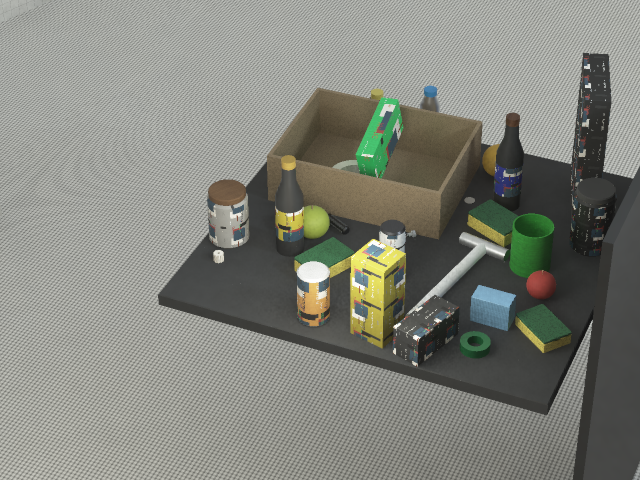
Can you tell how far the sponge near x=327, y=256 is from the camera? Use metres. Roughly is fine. Around 3.4 m.
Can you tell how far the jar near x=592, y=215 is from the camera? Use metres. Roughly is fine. Around 3.4 m.
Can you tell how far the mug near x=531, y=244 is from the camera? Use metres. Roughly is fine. Around 3.4 m.
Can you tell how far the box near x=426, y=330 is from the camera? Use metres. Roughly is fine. Around 3.2 m.
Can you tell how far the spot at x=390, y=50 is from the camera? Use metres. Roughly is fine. Around 5.6 m.
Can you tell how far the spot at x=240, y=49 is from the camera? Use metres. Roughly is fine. Around 5.6 m.
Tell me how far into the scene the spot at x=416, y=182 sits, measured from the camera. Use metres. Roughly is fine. Roughly 3.7 m.
